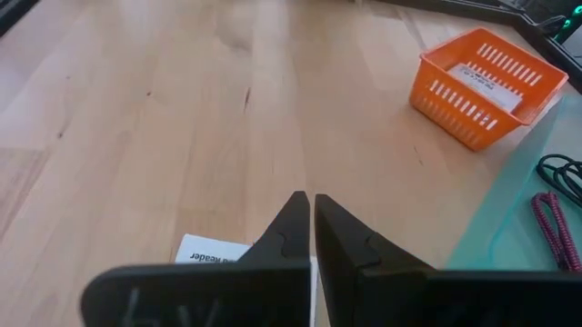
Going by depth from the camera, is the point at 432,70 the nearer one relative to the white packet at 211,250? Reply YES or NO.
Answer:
NO
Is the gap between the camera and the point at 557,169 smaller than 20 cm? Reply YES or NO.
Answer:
NO
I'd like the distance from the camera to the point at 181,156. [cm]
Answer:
Roughly 23.0 cm from the viewpoint.
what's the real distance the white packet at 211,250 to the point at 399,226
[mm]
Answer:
About 142 mm, straight-line.
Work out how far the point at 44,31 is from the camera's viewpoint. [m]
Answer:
0.291 m from the camera.
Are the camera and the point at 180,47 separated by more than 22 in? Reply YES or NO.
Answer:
NO
